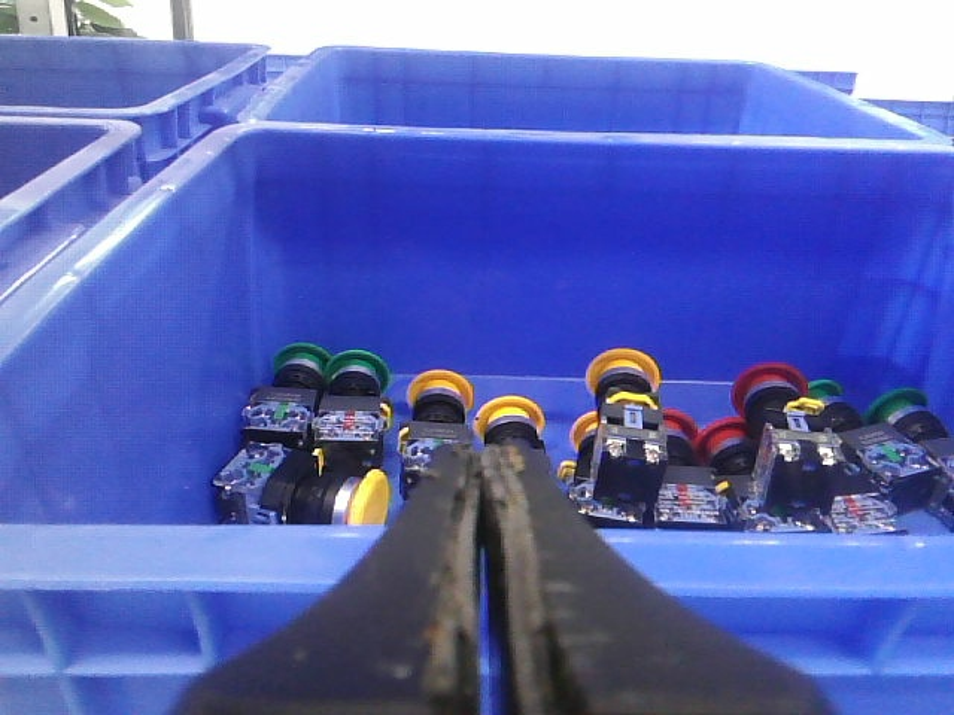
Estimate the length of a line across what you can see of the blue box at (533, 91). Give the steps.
Actual span ≈ 40.7 cm
Edges: (274, 83), (857, 103)
Span in pixels = √((857 − 274)² + (103 − 83)²) = 583 px
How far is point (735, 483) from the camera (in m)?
0.354
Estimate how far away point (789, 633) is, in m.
0.156
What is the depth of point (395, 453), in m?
0.396
